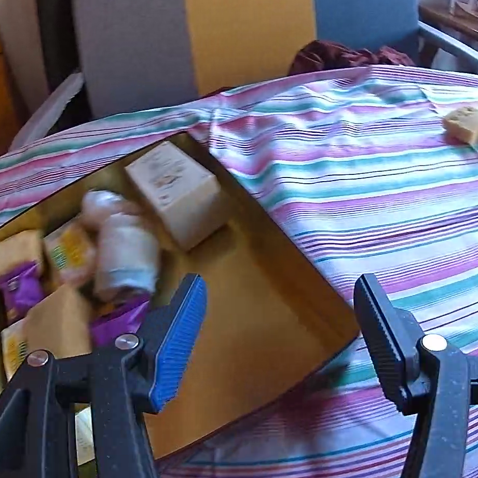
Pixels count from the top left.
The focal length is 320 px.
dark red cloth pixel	column 349, row 55
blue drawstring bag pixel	Not in the image
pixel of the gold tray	column 245, row 289
